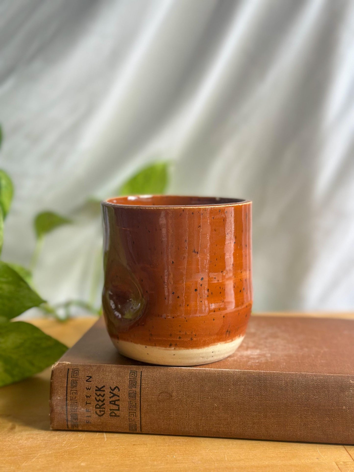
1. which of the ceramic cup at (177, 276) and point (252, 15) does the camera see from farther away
point (252, 15)
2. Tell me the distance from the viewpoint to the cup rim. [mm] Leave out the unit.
363
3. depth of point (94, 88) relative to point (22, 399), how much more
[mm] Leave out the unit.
151
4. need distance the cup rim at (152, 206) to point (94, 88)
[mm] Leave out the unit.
225
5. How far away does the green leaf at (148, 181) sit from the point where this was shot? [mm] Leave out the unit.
551
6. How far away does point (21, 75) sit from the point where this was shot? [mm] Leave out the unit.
551
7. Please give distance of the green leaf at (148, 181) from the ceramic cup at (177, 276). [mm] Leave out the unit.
198
